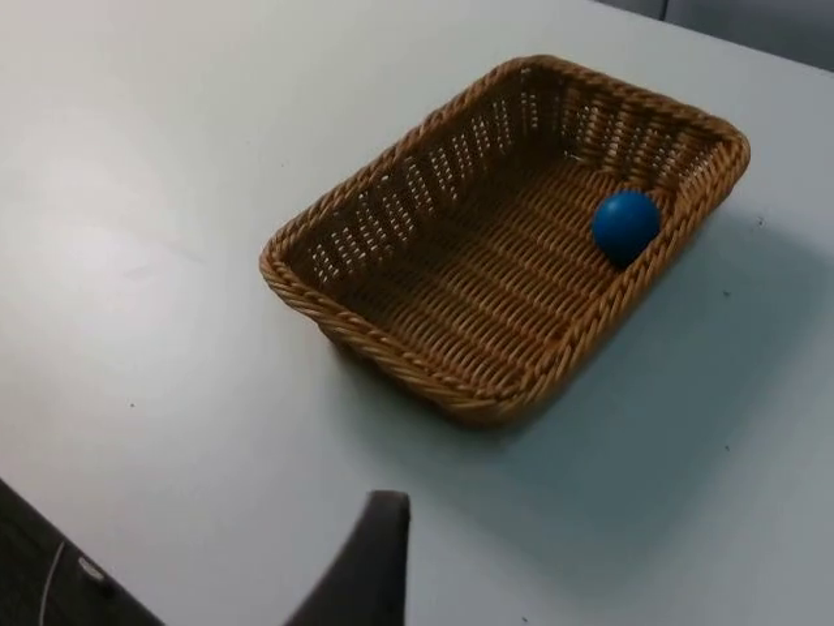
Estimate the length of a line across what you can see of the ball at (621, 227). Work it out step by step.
Actual size: about 4.6 cm
Endpoints: (599, 250), (651, 198)
Size in the image = sqrt((651 - 599)^2 + (250 - 198)^2) = 74 px
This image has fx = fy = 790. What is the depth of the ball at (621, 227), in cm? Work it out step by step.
Distance from the camera = focal length * actual size / size in the image = 790 * 4.6 / 74 = 49.1 cm
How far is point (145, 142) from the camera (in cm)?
63.6
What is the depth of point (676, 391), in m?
0.47
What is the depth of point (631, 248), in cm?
50.9
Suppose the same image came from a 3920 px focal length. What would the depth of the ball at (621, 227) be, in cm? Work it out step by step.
Distance from the camera = focal length * actual size / size in the image = 3920 * 4.6 / 74 = 243.7 cm
